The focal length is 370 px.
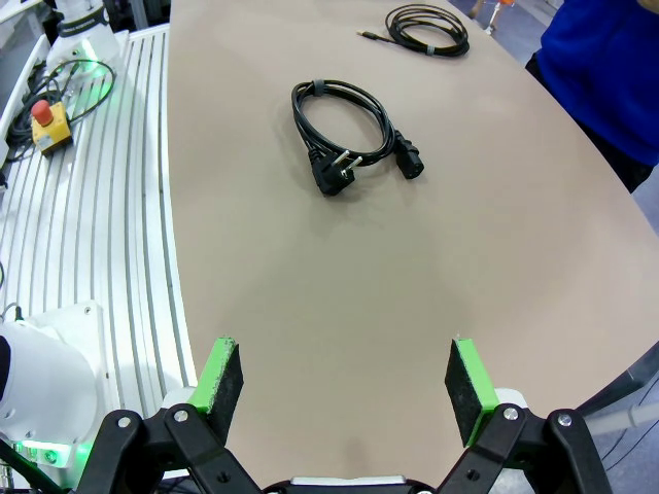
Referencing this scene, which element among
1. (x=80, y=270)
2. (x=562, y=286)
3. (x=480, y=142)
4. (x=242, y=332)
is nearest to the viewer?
(x=242, y=332)

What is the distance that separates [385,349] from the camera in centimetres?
29.5

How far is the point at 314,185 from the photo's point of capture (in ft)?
1.215

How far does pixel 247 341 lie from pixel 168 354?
192 mm

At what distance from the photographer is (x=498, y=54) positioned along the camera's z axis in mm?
563

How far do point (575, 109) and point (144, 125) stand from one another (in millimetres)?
801

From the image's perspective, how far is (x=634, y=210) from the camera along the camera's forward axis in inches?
15.86

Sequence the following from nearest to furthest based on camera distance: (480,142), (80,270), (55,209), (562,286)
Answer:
(562,286), (480,142), (80,270), (55,209)

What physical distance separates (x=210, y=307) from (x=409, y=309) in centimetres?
16.9

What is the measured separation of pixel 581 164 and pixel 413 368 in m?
0.391

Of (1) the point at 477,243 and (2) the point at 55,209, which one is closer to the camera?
(1) the point at 477,243

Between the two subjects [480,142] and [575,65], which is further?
[575,65]

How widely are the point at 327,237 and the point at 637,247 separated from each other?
40.7 cm

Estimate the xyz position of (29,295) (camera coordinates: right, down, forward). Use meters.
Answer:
(-0.460, 0.059, 0.434)

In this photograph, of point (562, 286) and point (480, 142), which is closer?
point (562, 286)

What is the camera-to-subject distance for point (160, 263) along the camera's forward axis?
1.567 feet

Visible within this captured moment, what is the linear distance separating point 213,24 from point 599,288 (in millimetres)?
705

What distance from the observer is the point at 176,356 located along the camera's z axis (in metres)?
0.419

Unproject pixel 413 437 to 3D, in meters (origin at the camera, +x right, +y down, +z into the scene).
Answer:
(0.064, 0.140, 0.260)

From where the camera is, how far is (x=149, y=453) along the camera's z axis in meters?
0.086

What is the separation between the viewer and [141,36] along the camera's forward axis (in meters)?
0.800

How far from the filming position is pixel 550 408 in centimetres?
27.3

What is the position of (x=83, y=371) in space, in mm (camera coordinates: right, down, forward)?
(-301, 139, 369)
